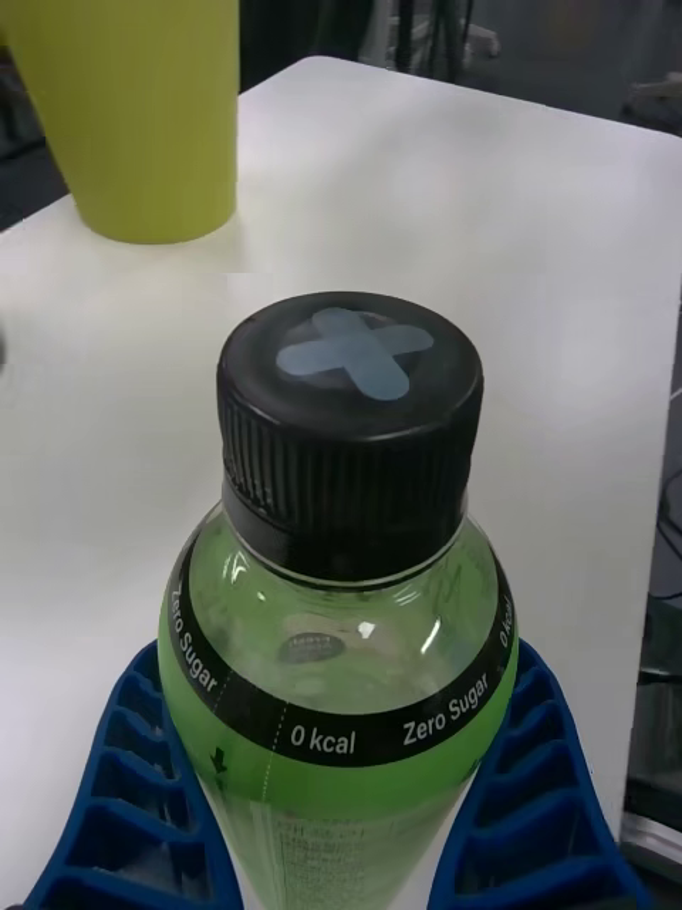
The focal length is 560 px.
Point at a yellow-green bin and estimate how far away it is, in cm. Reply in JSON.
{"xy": [142, 121], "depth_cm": 43.6}
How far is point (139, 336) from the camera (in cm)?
44.0
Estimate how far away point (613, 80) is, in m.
3.17
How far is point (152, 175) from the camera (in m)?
0.47
